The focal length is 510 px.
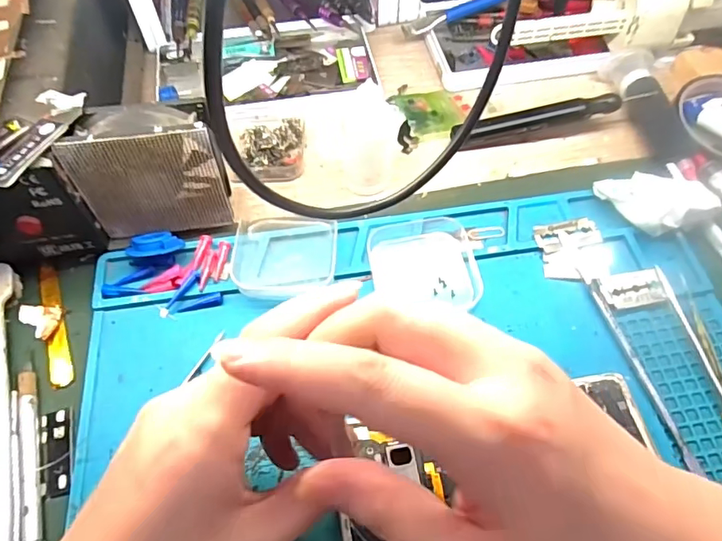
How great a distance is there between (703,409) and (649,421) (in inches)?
1.37

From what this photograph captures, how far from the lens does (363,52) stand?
1.425 feet

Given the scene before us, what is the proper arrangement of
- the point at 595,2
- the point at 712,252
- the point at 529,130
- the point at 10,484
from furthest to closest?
the point at 595,2 > the point at 529,130 > the point at 712,252 > the point at 10,484

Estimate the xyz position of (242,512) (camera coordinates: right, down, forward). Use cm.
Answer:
(-4.2, 8.5, 17.9)

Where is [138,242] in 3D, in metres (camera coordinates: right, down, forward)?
(-0.141, -0.018, 0.322)

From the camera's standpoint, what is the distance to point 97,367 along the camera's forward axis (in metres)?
0.29

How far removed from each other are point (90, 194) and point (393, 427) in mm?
244

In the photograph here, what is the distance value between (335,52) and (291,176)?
13.6 centimetres

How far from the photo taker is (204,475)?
167 mm

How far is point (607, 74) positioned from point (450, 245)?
225 millimetres

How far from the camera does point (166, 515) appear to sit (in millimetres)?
161

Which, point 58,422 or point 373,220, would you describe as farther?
point 373,220

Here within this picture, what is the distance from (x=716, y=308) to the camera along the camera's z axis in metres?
0.31

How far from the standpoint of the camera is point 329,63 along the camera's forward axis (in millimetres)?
428

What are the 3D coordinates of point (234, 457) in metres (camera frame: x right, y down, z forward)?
(-0.043, 0.064, 0.174)

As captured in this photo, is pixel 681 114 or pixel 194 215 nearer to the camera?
pixel 194 215

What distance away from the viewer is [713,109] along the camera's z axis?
0.38m

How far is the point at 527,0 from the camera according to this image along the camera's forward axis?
44.4cm

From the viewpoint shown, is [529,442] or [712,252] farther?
[712,252]

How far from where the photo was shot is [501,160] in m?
0.38

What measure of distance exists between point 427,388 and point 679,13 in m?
0.40

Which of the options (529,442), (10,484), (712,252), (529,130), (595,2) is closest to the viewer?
(529,442)

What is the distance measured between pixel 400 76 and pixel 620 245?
0.728ft
